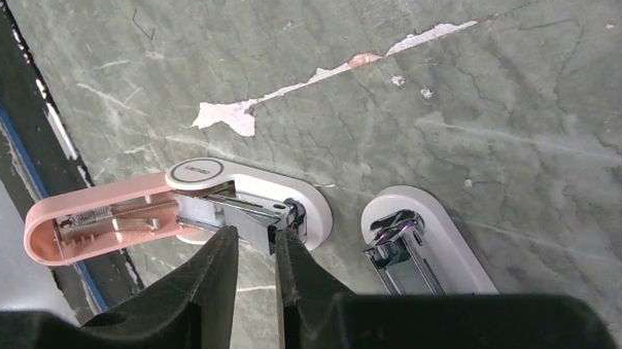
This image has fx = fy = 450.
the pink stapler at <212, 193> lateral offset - 2 centimetres left
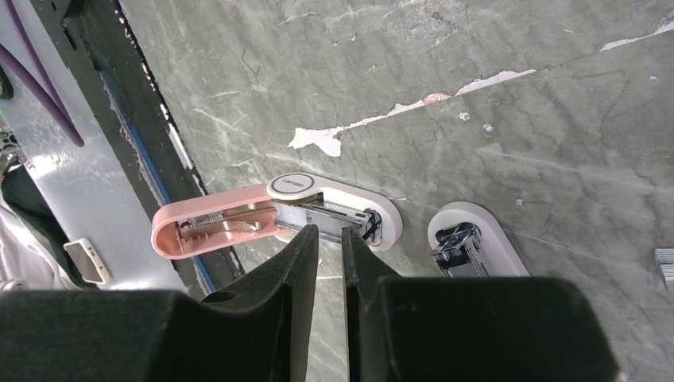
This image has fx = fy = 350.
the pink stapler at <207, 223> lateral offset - 6 centimetres left
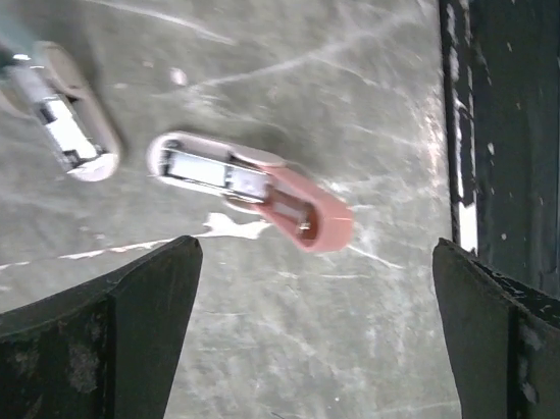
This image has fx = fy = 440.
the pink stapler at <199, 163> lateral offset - 6 centimetres left
